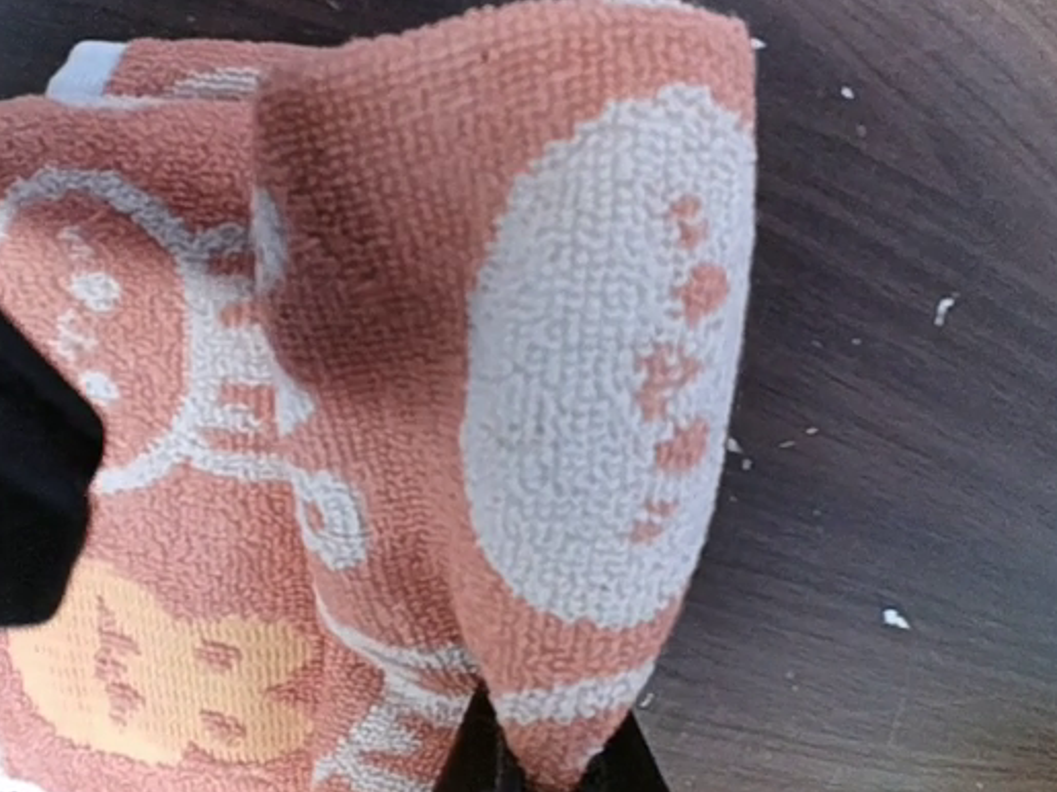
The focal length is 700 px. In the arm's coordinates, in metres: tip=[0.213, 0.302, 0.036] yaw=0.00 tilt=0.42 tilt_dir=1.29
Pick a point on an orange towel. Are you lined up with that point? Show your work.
Orange towel: pixel (395, 300)
Where the gripper would land: (551, 700)
Error right in the picture ≈ -0.017 m
Error up in the picture ≈ 0.058 m
Picture right, in the arm's axes = (cos(yaw), sin(yaw)) = (cos(0.00), sin(0.00)) = (1.000, 0.000)
Picture up, in the arm's axes = (-sin(yaw), cos(yaw)) = (0.000, 1.000)
Move = error right · picture right + error up · picture up = -0.017 · (1.000, 0.000) + 0.058 · (0.000, 1.000) = (-0.017, 0.058) m
Target = tip + move = (0.213, 0.302) + (-0.017, 0.058) = (0.196, 0.360) m
Distance to move = √((-0.017)² + 0.058²) = 0.060 m
Lined up (within 0.02 m)? 0.060 ≥ 0.02, so no
